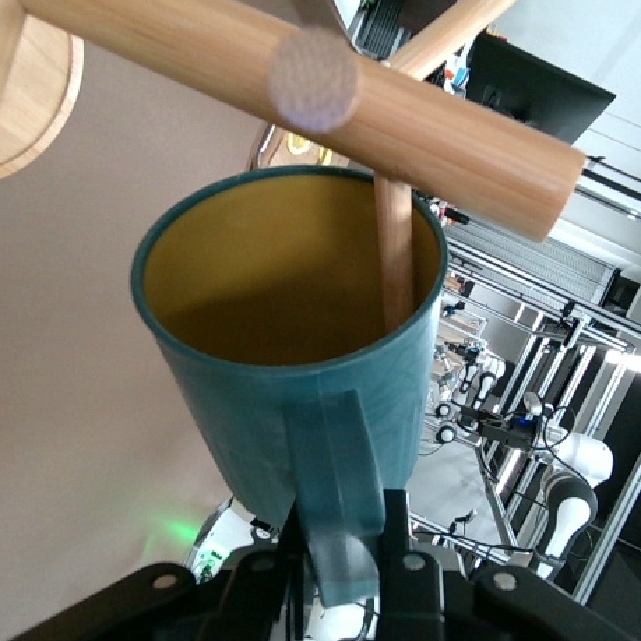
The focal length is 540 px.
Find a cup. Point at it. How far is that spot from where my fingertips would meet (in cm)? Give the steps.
Where the fingertips would meet: at (350, 519), depth ~ 16.4 cm
Cup: at (257, 291), depth ~ 17.9 cm
Ahead = object depth - fingertip depth = 17.9 - 16.4 = 1.5 cm
Right of the fingertips ~ -3.1 cm
Down from the fingertips ~ -7.0 cm
Total distance = sqrt(ahead**2 + right**2 + down**2) = sqrt(1.5**2 + (-3.1)**2 + (-7.0)**2) = 7.8 cm
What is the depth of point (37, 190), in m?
0.355
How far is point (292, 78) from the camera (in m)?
0.129
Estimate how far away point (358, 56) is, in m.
0.128
